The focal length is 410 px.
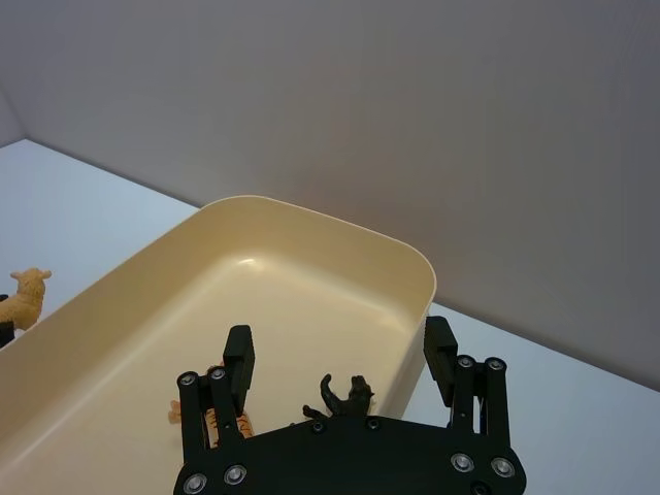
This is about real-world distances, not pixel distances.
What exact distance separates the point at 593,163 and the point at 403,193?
142 mm

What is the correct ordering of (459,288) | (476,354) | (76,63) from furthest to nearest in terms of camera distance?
(76,63)
(459,288)
(476,354)

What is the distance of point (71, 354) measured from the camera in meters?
0.323

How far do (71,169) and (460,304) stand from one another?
1.930 ft

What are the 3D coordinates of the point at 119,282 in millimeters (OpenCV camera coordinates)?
(-179, 29, 344)

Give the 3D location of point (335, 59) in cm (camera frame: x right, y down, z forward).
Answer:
(0.5, -14.4, 30.9)

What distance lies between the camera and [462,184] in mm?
318

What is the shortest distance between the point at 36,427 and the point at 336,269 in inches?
10.95

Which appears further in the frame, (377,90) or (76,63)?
(76,63)

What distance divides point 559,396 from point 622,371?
0.068 metres

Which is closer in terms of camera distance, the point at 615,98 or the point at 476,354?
the point at 615,98

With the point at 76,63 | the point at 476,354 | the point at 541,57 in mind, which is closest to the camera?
the point at 541,57

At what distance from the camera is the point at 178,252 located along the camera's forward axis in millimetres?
392

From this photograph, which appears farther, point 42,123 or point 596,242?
point 42,123

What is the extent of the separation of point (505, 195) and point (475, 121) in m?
0.062

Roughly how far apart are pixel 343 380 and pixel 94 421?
0.202 meters

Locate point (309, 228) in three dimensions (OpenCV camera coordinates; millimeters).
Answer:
(-19, -19, 402)

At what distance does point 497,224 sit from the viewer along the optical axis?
32.5 cm

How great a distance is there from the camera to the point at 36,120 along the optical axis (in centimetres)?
63.3

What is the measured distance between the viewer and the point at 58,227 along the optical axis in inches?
20.20

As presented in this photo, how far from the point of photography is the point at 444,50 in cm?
26.4

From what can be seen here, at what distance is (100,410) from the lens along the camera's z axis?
326 mm

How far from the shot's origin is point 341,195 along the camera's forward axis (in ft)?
1.297
